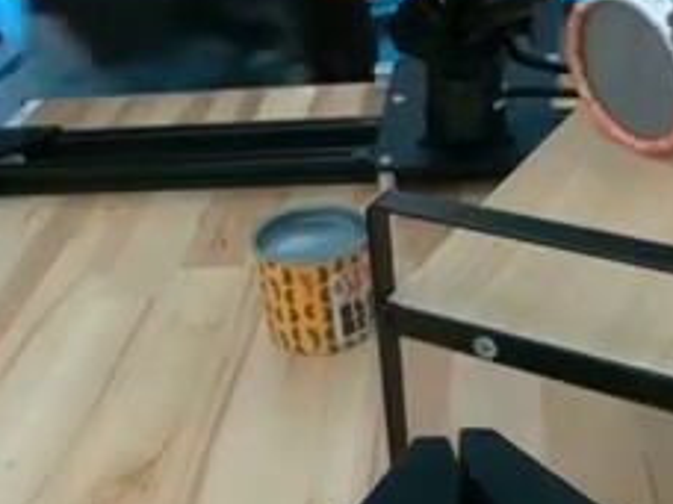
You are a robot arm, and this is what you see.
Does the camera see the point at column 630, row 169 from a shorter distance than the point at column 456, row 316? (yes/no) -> no
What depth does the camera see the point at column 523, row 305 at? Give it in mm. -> The distance from the camera to the point at column 523, row 305 is 276mm.
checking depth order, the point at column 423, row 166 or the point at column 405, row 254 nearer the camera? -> Of the point at column 423, row 166 and the point at column 405, row 254, nearest the camera position is the point at column 405, row 254.
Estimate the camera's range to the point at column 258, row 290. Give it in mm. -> Relative to the camera, the point at column 258, row 290 sits at a depth of 568mm.
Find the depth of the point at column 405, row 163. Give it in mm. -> The point at column 405, row 163 appears at a camera distance of 641mm.
